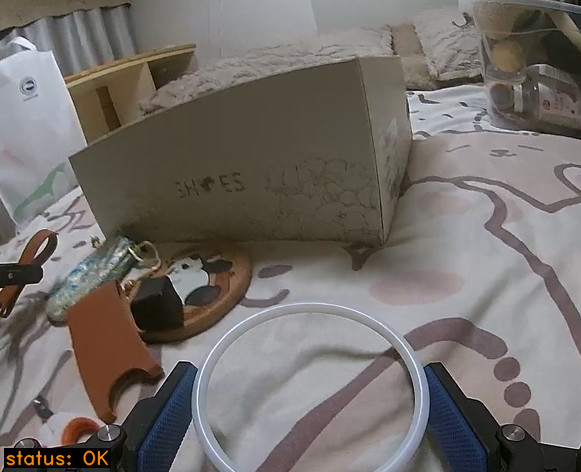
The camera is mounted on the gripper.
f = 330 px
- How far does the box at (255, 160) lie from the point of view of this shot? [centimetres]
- approx. 20.2 centimetres
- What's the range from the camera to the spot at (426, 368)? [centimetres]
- approx. 10.1 centimetres
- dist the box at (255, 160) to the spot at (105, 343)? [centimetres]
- approx. 14.4 centimetres
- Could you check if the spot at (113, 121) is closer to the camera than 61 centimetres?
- nope
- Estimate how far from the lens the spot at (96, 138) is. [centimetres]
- approx. 111.6 centimetres
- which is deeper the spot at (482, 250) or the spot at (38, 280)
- the spot at (38, 280)
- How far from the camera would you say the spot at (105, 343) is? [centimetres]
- approx. 16.1 centimetres
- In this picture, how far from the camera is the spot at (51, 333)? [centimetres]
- approx. 20.9 centimetres
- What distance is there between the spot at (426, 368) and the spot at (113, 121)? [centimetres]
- approx. 146.1 centimetres
